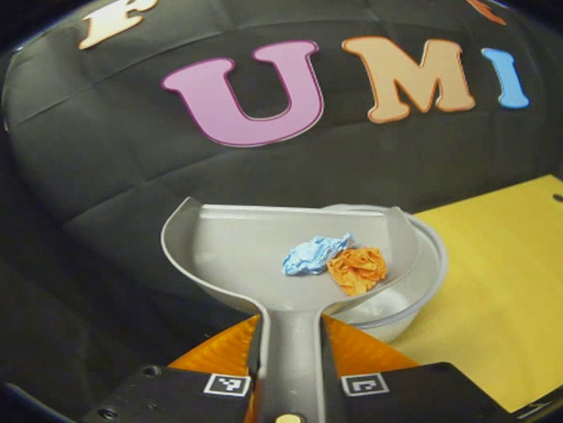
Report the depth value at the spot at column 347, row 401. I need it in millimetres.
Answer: 51
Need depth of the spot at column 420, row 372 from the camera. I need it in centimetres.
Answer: 5.9
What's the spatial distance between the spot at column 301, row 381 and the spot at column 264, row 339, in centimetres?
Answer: 2.7
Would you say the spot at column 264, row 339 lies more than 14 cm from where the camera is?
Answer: No.
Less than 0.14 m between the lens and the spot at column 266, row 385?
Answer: Yes.
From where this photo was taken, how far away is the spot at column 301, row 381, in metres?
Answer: 0.084
